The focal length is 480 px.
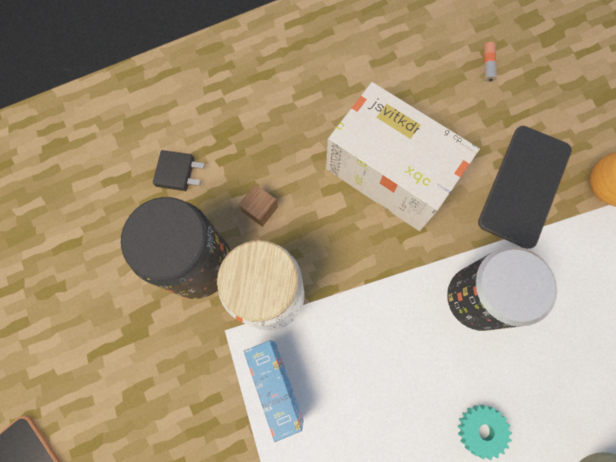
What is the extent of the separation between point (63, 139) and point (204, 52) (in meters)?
0.21

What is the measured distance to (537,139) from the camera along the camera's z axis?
1.927 feet

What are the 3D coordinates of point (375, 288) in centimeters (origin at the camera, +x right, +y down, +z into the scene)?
(7.8, 6.6, 55.4)

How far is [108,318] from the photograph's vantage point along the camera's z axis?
0.55 meters

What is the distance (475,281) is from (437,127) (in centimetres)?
16.7

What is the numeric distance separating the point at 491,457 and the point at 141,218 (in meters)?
0.42

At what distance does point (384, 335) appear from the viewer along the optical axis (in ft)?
1.77

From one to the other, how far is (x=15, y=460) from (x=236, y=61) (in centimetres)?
52.7

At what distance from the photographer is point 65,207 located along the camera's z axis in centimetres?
58.3

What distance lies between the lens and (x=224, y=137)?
603 mm

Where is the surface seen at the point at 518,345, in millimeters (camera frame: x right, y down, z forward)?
(234, 126, 537)

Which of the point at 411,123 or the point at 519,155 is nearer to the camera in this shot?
the point at 411,123

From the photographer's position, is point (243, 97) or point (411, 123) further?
point (243, 97)

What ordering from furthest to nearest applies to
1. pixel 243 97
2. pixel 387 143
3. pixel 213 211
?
pixel 243 97 > pixel 213 211 > pixel 387 143

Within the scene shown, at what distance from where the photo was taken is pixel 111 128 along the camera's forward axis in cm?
60.8

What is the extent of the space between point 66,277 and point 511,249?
1.601 ft

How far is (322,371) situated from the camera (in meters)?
0.53

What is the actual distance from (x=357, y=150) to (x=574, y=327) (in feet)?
1.03

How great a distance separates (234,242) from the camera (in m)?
0.57

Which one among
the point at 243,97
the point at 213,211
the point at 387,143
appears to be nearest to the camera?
the point at 387,143

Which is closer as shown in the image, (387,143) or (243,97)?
(387,143)

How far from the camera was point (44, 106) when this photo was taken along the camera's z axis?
2.023ft

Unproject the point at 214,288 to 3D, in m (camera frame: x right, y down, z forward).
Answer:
(-0.103, 0.063, 0.531)
